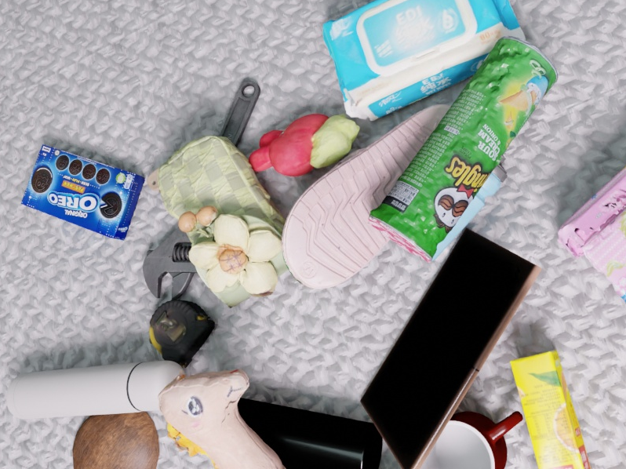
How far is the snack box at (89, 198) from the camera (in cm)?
88.3
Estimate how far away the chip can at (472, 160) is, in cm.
68.4
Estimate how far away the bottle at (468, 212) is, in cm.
73.0
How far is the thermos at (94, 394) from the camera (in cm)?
79.3
